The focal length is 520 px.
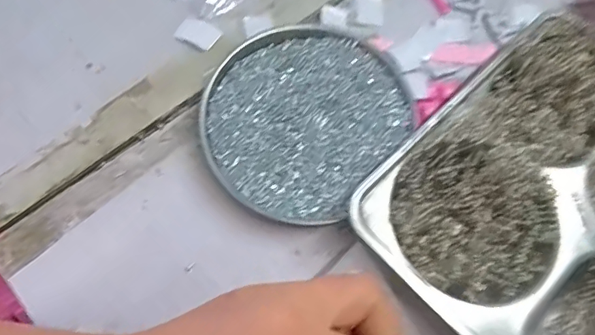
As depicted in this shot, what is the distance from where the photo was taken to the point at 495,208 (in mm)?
294

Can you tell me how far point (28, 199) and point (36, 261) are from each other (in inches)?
1.54

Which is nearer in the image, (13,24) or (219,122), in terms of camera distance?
(219,122)

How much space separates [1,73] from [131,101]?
0.092m

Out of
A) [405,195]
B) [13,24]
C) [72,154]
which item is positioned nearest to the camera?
[405,195]

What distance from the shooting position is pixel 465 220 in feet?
0.971

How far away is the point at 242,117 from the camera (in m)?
0.340

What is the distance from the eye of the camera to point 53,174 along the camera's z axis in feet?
1.078

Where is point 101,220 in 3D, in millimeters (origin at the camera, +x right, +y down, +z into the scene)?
(-124, 34, 330)

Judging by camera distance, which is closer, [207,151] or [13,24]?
[207,151]

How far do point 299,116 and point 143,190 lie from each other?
112mm

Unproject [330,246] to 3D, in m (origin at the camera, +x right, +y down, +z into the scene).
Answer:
(0.021, 0.049, 0.326)

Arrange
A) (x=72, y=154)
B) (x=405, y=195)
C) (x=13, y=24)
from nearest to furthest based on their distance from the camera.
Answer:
(x=405, y=195) → (x=72, y=154) → (x=13, y=24)

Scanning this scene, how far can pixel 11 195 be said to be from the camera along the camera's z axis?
0.324 metres

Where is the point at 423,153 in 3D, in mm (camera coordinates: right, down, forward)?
(74, -8, 307)

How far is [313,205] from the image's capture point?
32.7 cm

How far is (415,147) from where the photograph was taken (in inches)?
12.13

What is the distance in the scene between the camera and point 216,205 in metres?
0.335

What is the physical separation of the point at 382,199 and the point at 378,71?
0.322ft

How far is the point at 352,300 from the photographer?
0.227 meters

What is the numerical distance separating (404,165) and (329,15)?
0.453 ft

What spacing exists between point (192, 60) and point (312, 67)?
84 mm

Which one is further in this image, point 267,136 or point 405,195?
point 267,136
